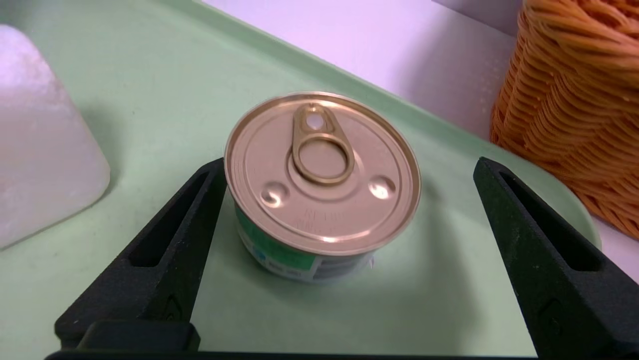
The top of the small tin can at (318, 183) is 1.6 inches above the tabletop.
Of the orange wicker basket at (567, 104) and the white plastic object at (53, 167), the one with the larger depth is the orange wicker basket.
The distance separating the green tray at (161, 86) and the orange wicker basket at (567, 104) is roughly 7.1 inches.
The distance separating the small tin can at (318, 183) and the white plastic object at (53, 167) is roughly 3.2 inches.
